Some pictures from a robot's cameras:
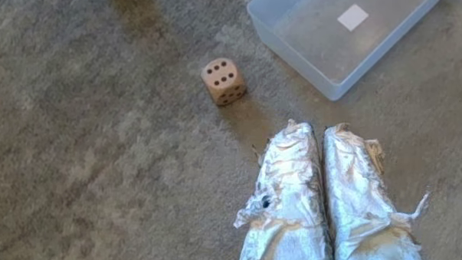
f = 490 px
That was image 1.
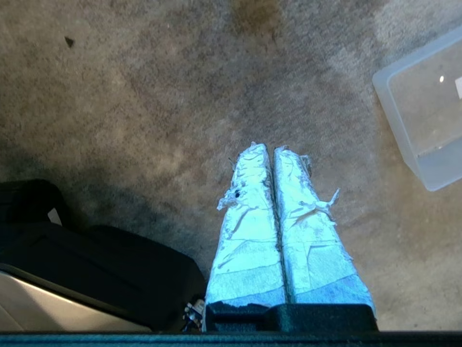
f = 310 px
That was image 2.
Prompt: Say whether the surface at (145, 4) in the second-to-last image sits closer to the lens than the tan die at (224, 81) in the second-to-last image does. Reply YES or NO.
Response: NO

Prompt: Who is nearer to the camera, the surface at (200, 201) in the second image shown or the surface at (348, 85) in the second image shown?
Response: the surface at (348, 85) in the second image shown

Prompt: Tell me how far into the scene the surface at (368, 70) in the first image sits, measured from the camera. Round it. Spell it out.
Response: seventy-three centimetres

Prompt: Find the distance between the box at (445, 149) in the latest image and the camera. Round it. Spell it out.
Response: forty-six centimetres

